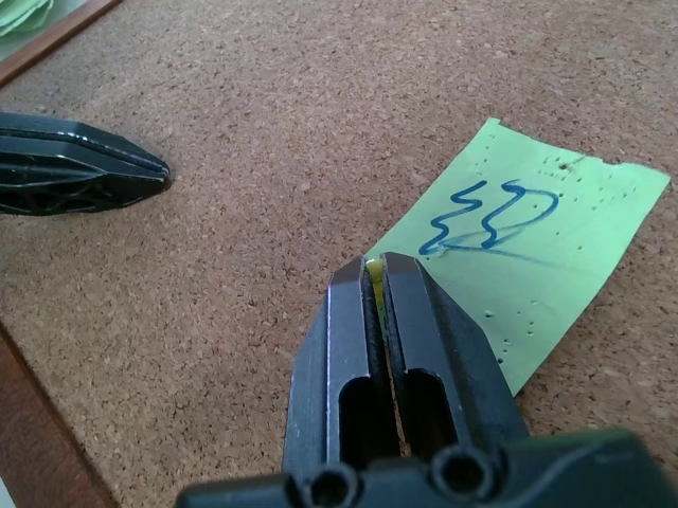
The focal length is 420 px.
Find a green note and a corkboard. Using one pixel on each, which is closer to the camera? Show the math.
Green note: pixel (525, 224), depth ≈ 12.1 cm
Corkboard: pixel (302, 119), depth ≈ 15.7 cm
Compare the depths: 12.1 < 15.7
Closer: green note
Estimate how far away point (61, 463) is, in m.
0.109
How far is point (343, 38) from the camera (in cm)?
17.7
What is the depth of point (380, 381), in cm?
6.6
